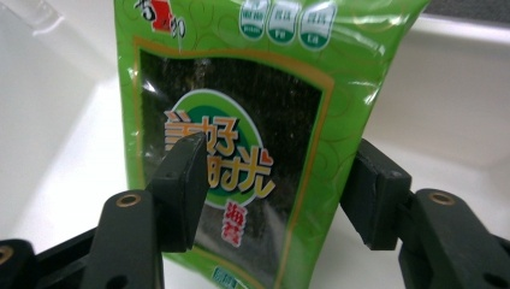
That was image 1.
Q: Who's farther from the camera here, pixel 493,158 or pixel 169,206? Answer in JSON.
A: {"value": "pixel 493,158"}
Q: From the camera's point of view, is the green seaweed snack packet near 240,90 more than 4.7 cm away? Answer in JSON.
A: {"value": true}
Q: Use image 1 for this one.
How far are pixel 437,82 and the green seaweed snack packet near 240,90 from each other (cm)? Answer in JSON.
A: {"value_cm": 7.3}
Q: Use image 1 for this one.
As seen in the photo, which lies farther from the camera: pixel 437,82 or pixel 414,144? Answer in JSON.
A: {"value": "pixel 414,144"}
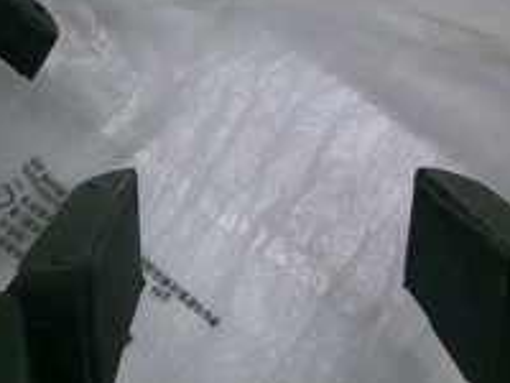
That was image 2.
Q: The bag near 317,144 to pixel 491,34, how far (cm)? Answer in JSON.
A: {"value_cm": 6.7}
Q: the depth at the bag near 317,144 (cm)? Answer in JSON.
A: {"value_cm": 17.8}
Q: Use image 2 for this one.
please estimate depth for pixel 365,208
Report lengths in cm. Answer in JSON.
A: {"value_cm": 16.4}
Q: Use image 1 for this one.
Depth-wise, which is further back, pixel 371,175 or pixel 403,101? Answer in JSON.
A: {"value": "pixel 403,101"}
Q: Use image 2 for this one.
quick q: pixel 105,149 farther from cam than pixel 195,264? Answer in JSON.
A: {"value": true}
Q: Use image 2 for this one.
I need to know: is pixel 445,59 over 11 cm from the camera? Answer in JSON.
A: {"value": true}
